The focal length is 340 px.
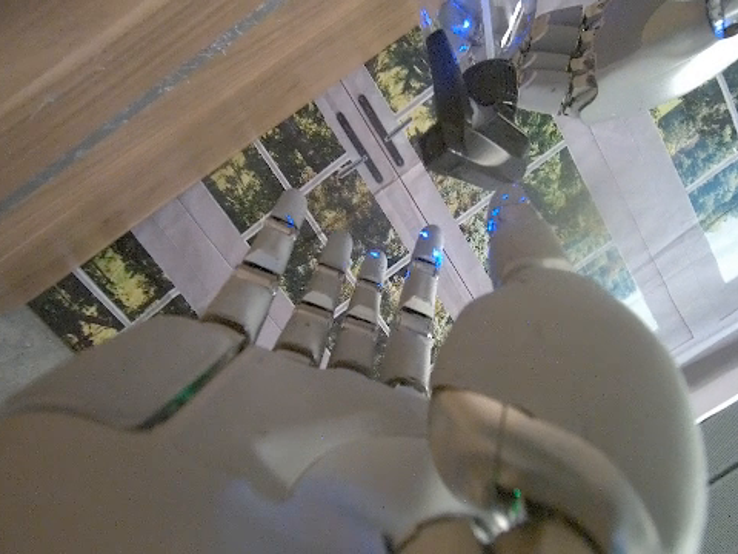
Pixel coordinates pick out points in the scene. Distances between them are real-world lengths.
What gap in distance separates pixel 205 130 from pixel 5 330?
1.553 ft

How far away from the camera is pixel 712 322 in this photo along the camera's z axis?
61.1cm

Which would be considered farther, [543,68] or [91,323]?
[91,323]

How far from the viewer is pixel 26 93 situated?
27.5 cm

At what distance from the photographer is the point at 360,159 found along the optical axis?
601 mm

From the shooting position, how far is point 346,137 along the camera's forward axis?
597mm

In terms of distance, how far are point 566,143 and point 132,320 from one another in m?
0.835

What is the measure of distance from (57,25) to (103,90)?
0.239 feet

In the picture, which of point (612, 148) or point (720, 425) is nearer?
point (612, 148)

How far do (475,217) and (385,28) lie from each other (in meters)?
0.304

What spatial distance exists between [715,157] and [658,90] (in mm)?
602

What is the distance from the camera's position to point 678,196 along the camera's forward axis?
581 millimetres

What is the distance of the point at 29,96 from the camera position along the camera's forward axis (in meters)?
0.279

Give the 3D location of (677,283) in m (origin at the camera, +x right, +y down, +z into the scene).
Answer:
(0.595, 0.012, 0.605)

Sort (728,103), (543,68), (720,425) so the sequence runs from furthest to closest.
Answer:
(720,425)
(728,103)
(543,68)

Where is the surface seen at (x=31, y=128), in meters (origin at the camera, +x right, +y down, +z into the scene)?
(-0.264, -0.108, 0.306)

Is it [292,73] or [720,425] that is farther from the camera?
[720,425]

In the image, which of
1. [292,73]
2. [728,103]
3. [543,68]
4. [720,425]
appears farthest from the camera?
[720,425]

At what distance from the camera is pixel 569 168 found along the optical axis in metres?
0.585

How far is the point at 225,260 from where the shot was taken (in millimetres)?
642

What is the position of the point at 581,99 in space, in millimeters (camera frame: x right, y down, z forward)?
(133, -102, 205)

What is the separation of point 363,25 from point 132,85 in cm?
28.5

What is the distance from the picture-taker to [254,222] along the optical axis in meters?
0.627
